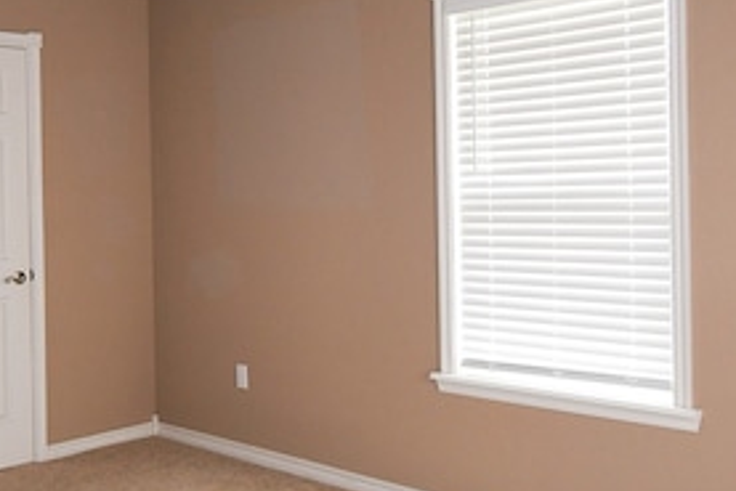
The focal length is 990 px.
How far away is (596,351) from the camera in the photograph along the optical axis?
394 cm

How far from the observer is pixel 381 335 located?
15.3 ft

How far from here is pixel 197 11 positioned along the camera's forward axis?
5.39 meters

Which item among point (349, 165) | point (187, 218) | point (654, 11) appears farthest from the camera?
point (187, 218)

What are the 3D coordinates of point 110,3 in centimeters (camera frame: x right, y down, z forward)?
(-148, -139, 549)

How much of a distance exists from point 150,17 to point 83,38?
48 centimetres

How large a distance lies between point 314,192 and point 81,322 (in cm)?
160

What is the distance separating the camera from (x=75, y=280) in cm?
540

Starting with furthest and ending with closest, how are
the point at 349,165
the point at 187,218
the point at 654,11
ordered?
the point at 187,218
the point at 349,165
the point at 654,11

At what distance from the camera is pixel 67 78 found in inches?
209

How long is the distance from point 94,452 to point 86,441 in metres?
0.09

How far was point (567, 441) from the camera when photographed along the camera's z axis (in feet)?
13.1

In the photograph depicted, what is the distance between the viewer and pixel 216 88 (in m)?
5.33

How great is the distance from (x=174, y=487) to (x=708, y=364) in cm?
255

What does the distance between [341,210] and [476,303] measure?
85 cm

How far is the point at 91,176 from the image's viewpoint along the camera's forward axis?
17.9 ft

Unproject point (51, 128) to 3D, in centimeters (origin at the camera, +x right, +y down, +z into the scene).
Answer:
(-173, -64, 525)

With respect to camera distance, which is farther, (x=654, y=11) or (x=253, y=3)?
(x=253, y=3)

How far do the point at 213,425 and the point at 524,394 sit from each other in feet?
6.79

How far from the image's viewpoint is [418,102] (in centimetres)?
440

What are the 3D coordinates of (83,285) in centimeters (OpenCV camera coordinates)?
(-160, 22, 544)

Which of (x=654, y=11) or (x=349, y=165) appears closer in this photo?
(x=654, y=11)
